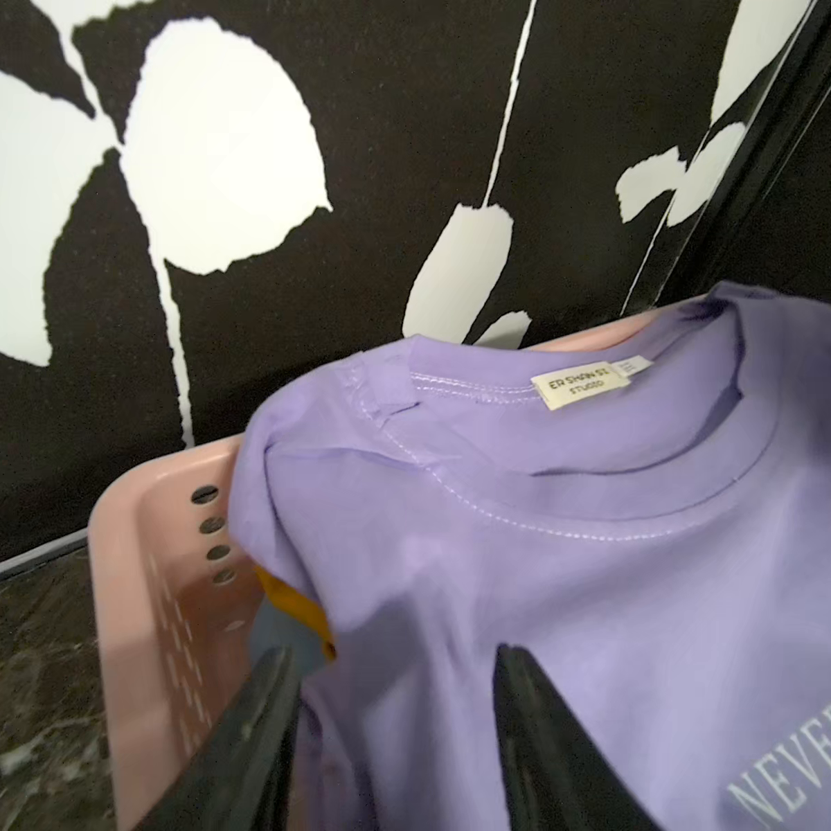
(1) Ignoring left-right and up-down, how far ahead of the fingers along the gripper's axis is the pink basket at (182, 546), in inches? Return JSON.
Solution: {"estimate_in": 2.4}
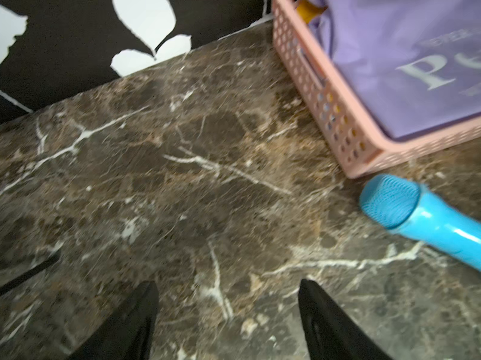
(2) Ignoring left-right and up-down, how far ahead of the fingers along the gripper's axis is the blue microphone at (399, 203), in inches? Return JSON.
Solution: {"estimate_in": 3.4}
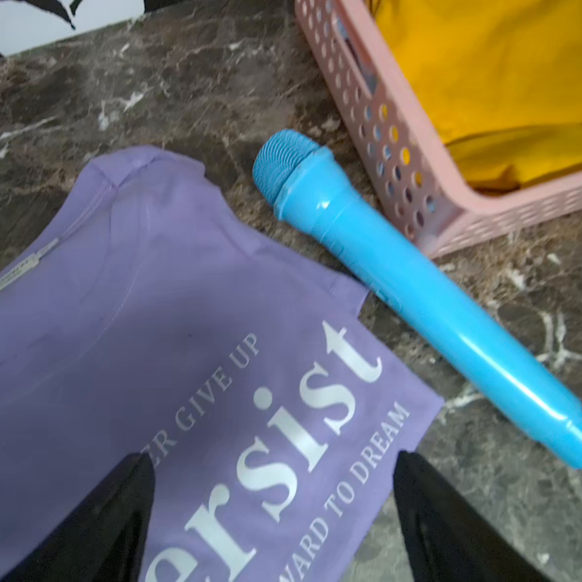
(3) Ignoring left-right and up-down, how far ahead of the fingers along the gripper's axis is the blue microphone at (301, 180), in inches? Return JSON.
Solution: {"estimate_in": 5.2}
